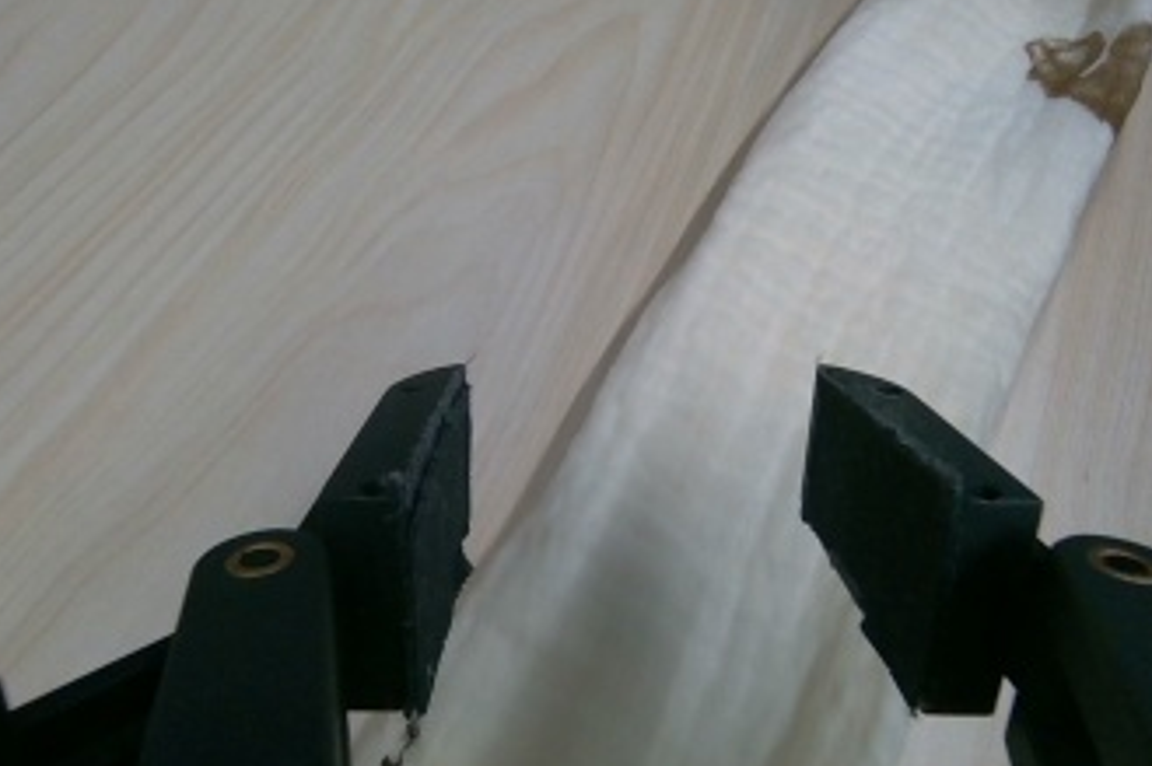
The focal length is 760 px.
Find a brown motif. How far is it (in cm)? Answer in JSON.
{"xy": [1087, 71], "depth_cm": 20.2}
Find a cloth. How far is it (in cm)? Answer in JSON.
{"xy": [936, 127], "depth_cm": 19.0}
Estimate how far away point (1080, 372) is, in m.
0.17
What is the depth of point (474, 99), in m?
0.20
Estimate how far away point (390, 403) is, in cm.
9.3
